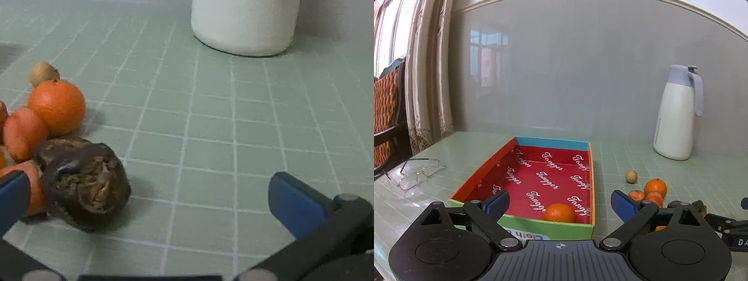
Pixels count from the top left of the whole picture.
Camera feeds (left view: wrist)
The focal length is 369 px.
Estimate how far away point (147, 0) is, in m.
0.55
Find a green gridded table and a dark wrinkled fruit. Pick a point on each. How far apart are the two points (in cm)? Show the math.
Green gridded table: at (307, 122), depth ≈ 30.0 cm
Dark wrinkled fruit: at (85, 178), depth ≈ 18.2 cm
Gap across the image ≈ 17.1 cm
Depth gap = 30.0 - 18.2 = 11.8 cm
Distance = √(gap across the image² + depth gap²) = √(17.1² + 11.8²) = 20.8 cm
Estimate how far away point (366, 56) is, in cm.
44.4
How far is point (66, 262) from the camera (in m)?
0.17
